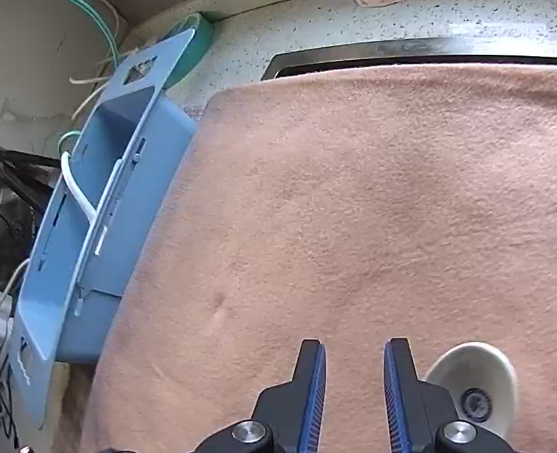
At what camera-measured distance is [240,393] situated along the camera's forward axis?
0.226 metres

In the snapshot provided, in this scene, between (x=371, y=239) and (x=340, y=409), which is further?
(x=371, y=239)

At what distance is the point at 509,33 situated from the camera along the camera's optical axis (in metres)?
0.247

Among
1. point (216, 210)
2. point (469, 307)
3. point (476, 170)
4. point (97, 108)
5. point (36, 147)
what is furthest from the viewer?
point (36, 147)

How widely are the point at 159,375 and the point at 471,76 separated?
27.6 centimetres

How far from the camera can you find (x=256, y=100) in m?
0.319

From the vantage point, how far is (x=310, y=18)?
0.400 metres

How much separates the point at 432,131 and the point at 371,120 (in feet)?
0.142

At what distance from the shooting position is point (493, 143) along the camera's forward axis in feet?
0.605

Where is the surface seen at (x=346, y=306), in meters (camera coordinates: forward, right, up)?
(0.205, 0.033, -0.040)

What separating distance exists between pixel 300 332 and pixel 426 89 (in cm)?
15.3

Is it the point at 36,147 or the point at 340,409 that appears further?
the point at 36,147

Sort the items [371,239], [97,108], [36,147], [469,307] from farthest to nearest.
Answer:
[36,147]
[97,108]
[371,239]
[469,307]

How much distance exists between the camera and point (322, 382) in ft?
0.343

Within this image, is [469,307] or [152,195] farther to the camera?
[152,195]

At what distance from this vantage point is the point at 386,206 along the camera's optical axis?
0.692 feet

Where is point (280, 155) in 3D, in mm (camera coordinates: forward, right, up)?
(277, 1, 47)

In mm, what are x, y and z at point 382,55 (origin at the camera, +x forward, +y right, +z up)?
(309, 79, 139)

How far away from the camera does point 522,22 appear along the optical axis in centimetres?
24.3

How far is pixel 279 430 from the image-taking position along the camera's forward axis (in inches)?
3.23

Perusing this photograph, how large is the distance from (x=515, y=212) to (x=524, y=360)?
0.066 m

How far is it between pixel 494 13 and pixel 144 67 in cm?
33.4

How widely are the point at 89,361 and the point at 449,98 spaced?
34.9 cm
